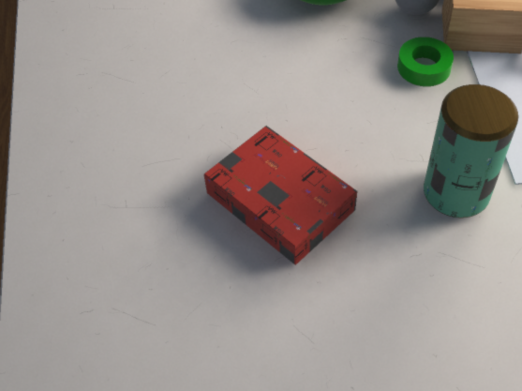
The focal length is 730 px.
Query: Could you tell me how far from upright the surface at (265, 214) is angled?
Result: Around 89 deg
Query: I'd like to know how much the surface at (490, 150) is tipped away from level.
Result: Around 90 deg
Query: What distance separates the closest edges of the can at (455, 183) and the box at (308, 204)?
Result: Around 3 inches
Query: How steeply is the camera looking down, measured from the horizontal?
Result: Around 54 deg
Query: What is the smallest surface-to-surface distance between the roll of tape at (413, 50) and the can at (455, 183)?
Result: Around 4 inches
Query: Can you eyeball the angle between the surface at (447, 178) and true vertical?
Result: Around 0 deg
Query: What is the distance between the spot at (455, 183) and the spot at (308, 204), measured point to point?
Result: Around 5 inches
